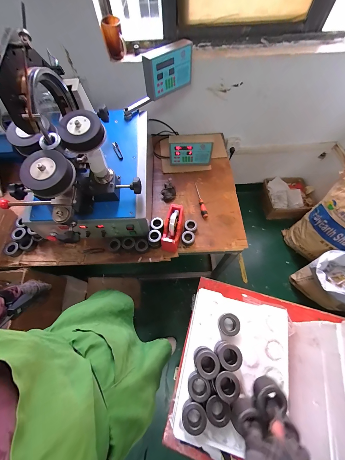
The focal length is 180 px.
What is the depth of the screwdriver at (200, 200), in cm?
95.6
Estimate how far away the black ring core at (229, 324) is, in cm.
56.7
